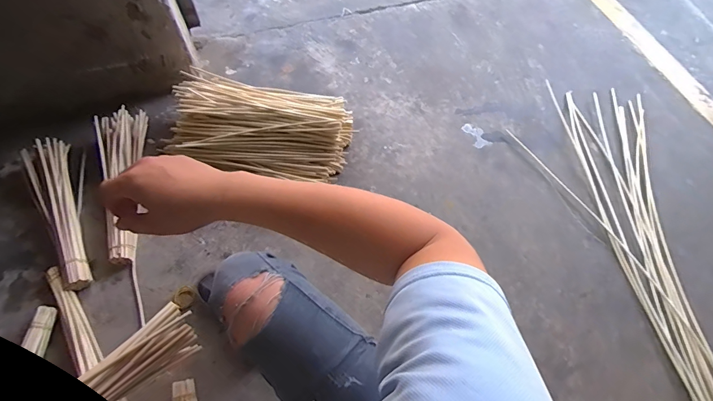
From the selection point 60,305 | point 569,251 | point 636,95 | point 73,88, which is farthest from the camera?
point 636,95

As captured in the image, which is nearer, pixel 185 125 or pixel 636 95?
pixel 185 125

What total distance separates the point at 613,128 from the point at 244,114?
1.183 metres

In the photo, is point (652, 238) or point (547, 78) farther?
point (547, 78)

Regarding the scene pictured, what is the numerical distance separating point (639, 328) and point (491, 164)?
57.3cm

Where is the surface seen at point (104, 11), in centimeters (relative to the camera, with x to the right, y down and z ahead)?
(-64.2, -48.1, 94.6)

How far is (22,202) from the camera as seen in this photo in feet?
3.344

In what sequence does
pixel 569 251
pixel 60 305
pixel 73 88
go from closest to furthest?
1. pixel 60 305
2. pixel 569 251
3. pixel 73 88

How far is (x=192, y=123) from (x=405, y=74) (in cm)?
73.5

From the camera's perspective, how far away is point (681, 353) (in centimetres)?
91.7

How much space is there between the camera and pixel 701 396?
0.876 m

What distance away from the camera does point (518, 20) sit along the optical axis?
1.474 meters

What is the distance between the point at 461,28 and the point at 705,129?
0.899 metres

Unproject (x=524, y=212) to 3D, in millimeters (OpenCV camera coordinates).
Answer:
(482, 35, 1069)

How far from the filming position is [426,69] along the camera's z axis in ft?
4.404

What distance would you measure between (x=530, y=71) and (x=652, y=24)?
0.599 metres

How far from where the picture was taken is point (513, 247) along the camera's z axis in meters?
1.031

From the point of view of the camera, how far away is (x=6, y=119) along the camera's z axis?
1.168 metres

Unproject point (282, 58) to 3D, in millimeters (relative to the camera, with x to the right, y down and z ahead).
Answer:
(-271, -518, 1356)

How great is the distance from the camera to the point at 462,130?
1231mm

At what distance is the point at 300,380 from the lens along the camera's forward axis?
48.7 centimetres

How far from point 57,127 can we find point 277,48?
0.804m
